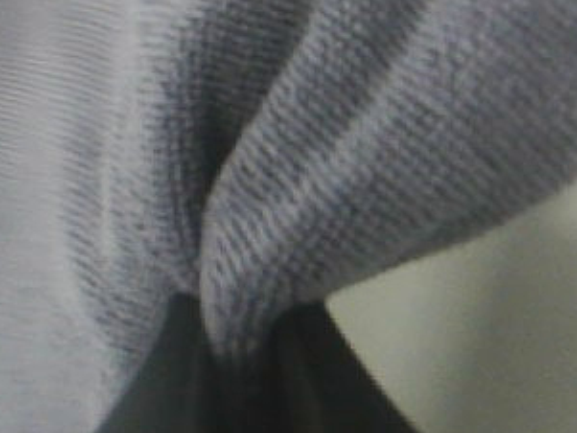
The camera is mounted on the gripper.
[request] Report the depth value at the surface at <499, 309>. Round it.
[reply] 0.17 metres
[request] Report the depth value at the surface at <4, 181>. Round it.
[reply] 0.20 metres
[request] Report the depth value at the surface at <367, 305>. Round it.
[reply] 0.18 metres
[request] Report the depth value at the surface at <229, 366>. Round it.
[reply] 0.10 metres
